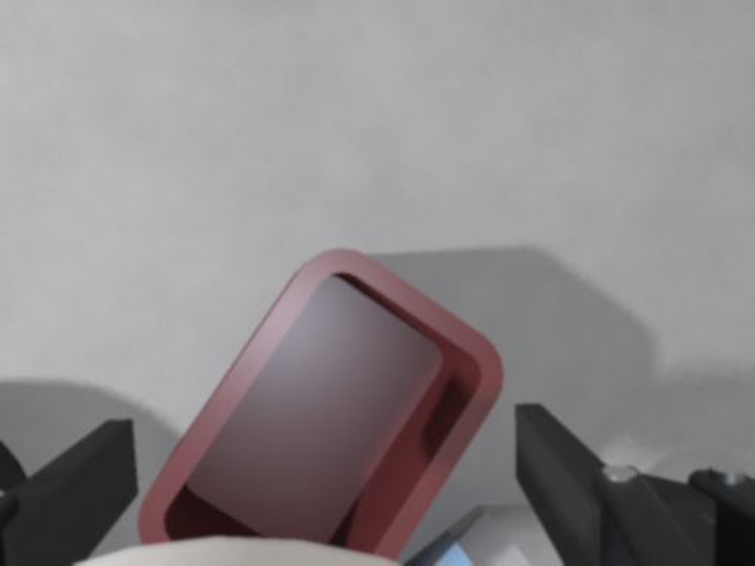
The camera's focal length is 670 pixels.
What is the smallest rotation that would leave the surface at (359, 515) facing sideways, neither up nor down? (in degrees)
0
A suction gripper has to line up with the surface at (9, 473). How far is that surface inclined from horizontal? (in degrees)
90
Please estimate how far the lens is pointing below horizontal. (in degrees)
81
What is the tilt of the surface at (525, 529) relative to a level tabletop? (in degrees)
71
